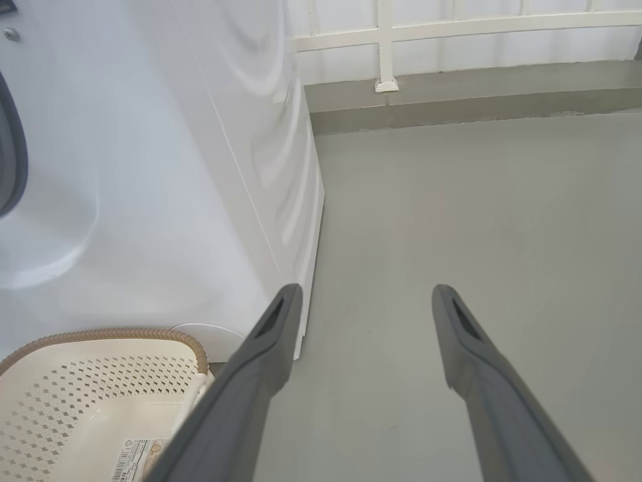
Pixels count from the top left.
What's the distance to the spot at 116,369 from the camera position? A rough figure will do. Estimated at 458 millimeters.
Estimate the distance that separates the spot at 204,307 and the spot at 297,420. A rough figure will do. Around 192 millimeters, point to point.
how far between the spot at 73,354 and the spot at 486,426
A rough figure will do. The distance is about 526 millimeters.
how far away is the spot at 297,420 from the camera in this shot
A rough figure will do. That's 430 millimeters.
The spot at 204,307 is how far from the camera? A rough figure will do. 384 millimeters from the camera.
